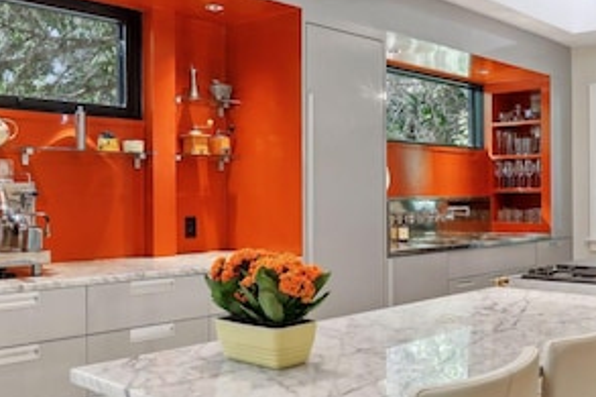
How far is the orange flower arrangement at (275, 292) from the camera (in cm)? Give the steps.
Edge pixels: (205, 276), (327, 297)
Real span ~ 28.3 cm
Apparent span = sqrt((327 - 205)**2 + (297 - 276)**2) = 124 px
Focal length ~ 720 px
Distance = focal length * real span / apparent span = 720 * 28.3 / 124 = 164.3 cm
